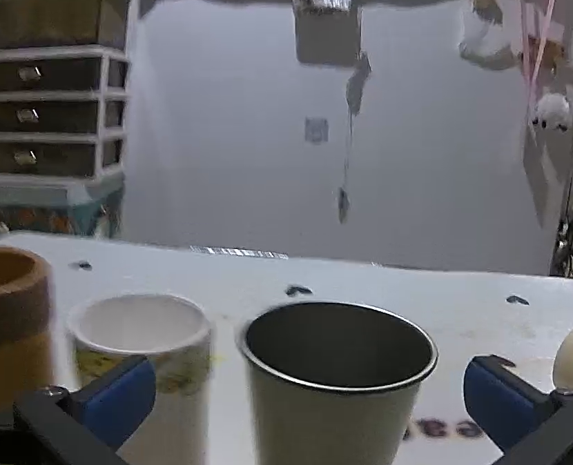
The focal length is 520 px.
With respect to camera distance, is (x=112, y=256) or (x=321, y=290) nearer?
(x=321, y=290)

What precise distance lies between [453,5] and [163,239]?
911 millimetres

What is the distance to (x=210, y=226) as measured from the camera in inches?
49.77

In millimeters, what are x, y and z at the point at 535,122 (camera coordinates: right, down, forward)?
(599, -270, 1128)

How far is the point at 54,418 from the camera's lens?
0.085 metres

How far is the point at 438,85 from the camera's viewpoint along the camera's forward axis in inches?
45.10

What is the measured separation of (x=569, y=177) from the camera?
1.169 metres

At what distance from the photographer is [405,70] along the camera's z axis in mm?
1144

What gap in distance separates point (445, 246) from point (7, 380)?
1.160 metres

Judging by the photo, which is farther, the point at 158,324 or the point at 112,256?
the point at 112,256

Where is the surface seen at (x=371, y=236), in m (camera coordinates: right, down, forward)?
(0.205, 0.011, 1.245)

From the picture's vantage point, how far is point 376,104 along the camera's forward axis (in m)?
1.170

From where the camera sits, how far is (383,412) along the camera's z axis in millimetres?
188

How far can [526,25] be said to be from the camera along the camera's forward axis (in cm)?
107.5

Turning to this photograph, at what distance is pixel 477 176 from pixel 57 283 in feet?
3.277

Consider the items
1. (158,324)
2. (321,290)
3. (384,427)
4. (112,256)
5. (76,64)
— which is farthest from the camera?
(76,64)

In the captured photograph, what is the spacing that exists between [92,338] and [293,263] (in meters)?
0.431

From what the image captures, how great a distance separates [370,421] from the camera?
0.618ft

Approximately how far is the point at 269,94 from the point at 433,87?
0.385 meters

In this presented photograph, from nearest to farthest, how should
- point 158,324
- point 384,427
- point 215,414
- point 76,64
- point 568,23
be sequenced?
point 384,427 < point 158,324 < point 215,414 < point 76,64 < point 568,23

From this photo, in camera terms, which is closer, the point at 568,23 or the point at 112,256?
the point at 112,256

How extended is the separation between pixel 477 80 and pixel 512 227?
1.236ft

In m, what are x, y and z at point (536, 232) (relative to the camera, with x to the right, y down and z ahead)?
(0.636, -0.003, 1.208)
